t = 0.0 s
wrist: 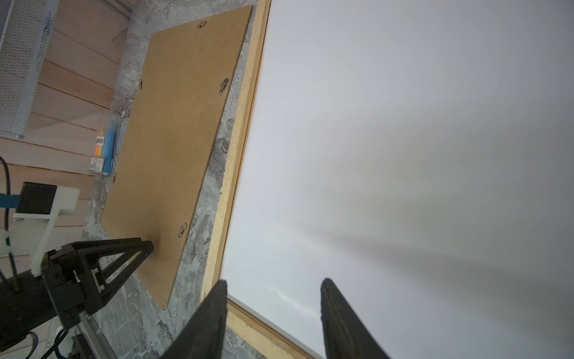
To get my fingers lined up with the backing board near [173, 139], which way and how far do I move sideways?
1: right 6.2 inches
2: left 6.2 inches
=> 2: left 6.2 inches
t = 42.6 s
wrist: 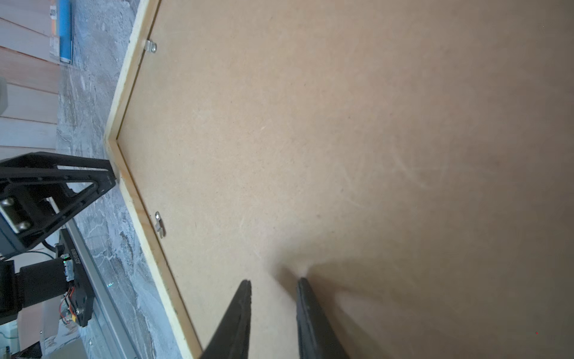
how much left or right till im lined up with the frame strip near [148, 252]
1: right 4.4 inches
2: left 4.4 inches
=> 2: left 4.4 inches
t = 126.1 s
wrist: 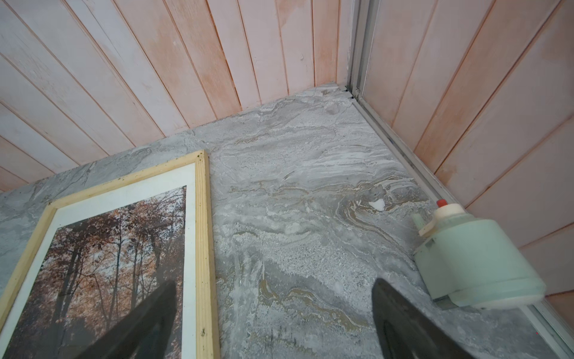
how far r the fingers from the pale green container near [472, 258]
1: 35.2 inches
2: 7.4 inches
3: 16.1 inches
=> 2: 7.4 inches
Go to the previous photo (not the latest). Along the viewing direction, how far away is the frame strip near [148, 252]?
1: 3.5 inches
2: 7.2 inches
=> 2: 7.2 inches
